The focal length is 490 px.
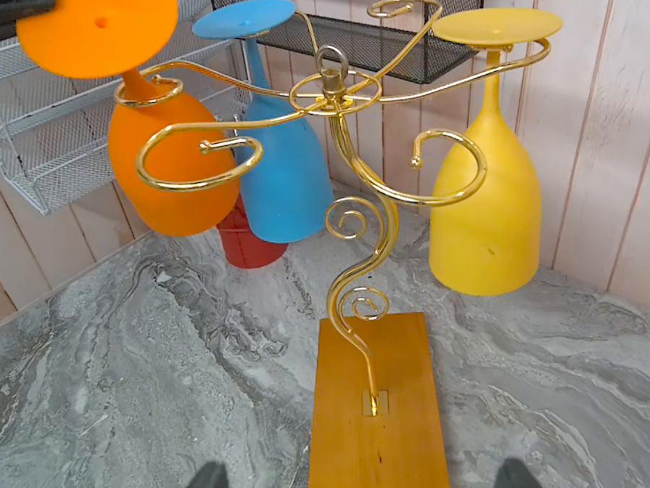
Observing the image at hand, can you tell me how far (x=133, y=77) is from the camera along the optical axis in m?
0.281

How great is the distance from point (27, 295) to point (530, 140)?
0.727 m

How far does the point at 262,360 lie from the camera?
1.839 feet

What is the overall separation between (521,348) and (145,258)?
520mm

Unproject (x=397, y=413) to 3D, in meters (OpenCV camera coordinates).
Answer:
(0.070, 0.148, 0.467)

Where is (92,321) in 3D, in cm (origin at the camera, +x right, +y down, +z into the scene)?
(-29.0, 8.8, 64.3)

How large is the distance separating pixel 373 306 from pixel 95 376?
322 millimetres

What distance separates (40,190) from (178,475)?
1.124ft

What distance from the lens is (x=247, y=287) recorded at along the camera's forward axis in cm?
65.2

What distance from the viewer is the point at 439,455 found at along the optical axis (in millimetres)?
433

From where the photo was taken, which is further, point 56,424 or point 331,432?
point 56,424

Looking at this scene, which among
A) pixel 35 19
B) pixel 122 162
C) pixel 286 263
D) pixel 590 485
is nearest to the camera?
pixel 35 19

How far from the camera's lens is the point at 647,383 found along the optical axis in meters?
0.473

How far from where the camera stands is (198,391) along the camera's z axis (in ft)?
1.777

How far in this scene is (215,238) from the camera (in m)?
0.739

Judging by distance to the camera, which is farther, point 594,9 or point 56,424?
point 56,424

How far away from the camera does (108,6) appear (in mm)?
241

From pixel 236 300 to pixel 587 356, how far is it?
41.6 centimetres

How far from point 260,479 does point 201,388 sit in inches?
4.92

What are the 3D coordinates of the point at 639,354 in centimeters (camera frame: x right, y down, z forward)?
(33.3, 10.8, 49.9)

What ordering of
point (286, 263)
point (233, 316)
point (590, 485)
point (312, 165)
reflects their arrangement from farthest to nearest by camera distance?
point (286, 263) > point (233, 316) > point (590, 485) > point (312, 165)

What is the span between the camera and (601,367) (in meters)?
0.492

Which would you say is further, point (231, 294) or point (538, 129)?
point (231, 294)
